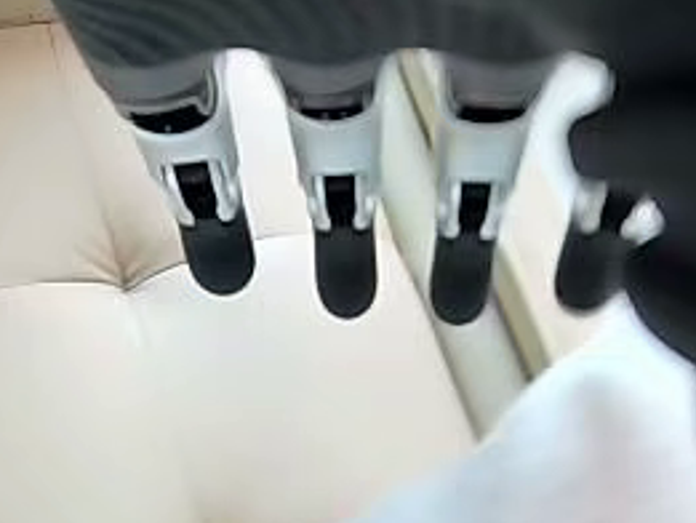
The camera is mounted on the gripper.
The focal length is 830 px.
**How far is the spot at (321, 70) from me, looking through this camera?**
Around 0.104 meters

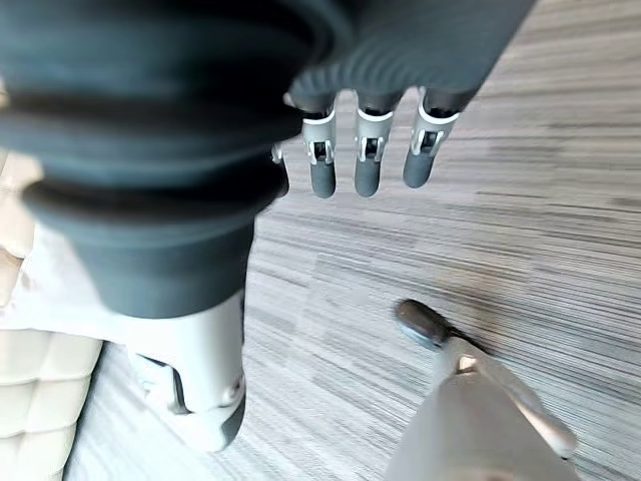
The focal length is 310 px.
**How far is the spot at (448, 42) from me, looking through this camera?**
Around 0.066 meters

